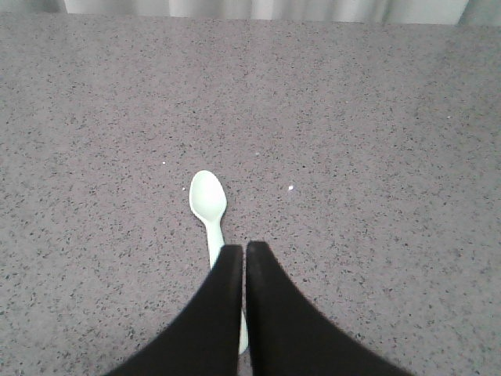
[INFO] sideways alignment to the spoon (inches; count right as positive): -1.1
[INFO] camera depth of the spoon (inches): 14.1
